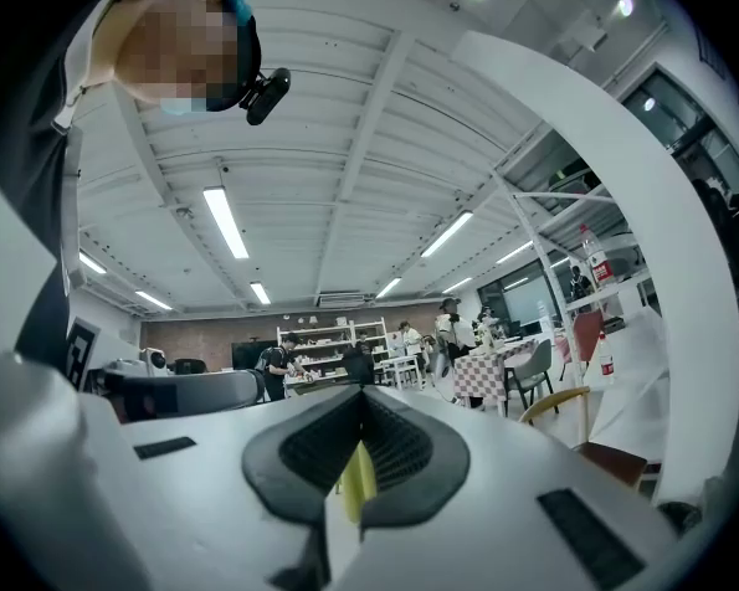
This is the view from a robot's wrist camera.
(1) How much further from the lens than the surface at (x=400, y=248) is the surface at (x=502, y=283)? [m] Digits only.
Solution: 1.28
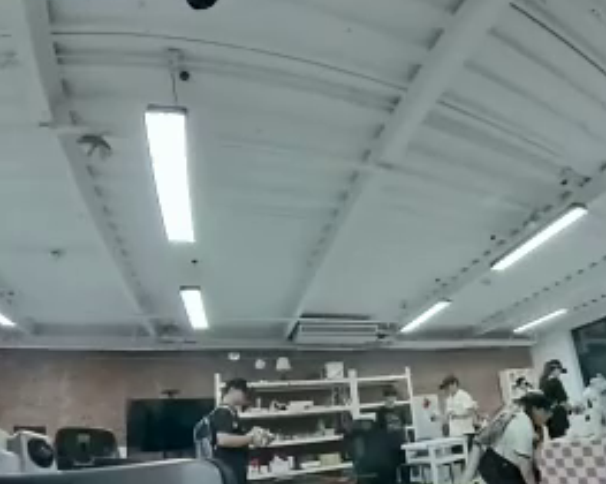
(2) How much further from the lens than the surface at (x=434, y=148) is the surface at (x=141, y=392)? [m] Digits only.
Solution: 2.49
